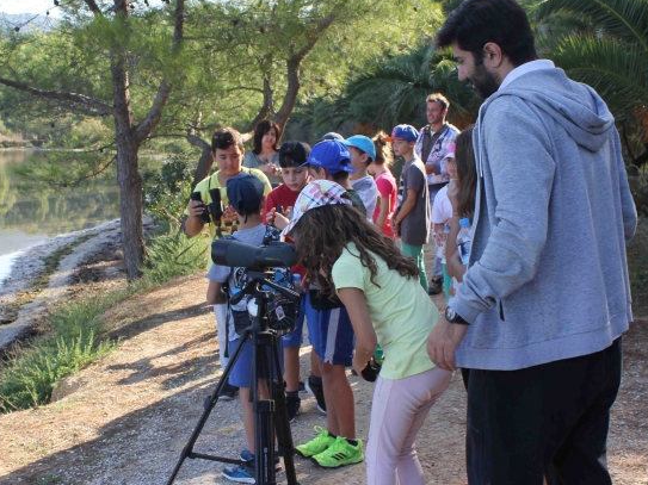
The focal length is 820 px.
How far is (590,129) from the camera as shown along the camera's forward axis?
2206 mm

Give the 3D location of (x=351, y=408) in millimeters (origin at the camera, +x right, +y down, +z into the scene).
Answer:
(135, 832, 4098)

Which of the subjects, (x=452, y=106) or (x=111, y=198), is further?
(x=111, y=198)

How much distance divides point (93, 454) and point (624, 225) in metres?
3.77

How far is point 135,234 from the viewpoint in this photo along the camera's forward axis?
12.8 metres

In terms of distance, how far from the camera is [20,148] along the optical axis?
2767 inches

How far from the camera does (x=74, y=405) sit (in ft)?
20.6

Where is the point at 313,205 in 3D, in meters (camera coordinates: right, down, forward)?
(-0.04, -0.14, 3.12)

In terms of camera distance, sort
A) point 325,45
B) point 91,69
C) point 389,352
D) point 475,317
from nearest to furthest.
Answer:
point 475,317 < point 389,352 < point 91,69 < point 325,45

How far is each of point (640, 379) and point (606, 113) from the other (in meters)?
3.59

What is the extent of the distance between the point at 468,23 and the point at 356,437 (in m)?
2.62

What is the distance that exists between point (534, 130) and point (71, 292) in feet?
46.3

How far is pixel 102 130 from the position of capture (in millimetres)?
17477

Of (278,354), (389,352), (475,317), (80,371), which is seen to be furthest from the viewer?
(80,371)

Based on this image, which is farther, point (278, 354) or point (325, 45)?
point (325, 45)

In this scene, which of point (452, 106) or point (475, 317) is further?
point (452, 106)

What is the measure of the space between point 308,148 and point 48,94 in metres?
7.09

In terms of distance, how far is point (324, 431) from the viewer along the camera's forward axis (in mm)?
4346

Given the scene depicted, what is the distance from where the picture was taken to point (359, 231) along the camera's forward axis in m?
3.05

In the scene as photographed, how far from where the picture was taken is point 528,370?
2.17 metres

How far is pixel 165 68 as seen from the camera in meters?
9.57

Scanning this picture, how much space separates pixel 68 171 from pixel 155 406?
351 inches

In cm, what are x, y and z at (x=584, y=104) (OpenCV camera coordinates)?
(68, -36, 223)
